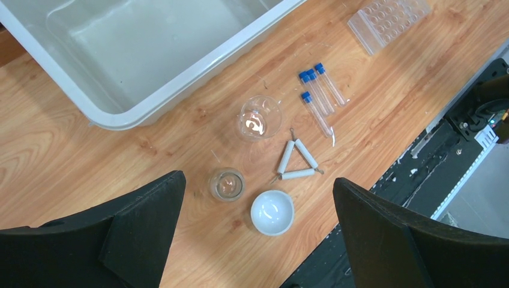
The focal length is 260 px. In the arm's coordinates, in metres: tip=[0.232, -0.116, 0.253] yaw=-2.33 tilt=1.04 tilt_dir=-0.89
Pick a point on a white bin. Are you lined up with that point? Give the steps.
White bin: at (128, 53)
Going straight down, the gripper lands at: (226, 182)
Error right in the image: about -0.147 m
Error up in the image: about 0.180 m
Image right, in the arm's axes = (cos(yaw), sin(yaw)) = (cos(-2.33), sin(-2.33)) = (-0.688, -0.725)
Image up, in the arm's axes = (-sin(yaw), cos(yaw)) = (0.725, -0.688)
Move = error right * image right + error up * image up = -0.147 * (-0.688, -0.725) + 0.180 * (0.725, -0.688) = (0.232, -0.017) m
New position = tip + move = (0.232, -0.116) + (0.232, -0.017) = (0.464, -0.133) m
Distance to move = sqrt(0.232^2 + (-0.017)^2) = 0.233 m
Lined up (within 0.02 m)? 0.233 >= 0.02, so no
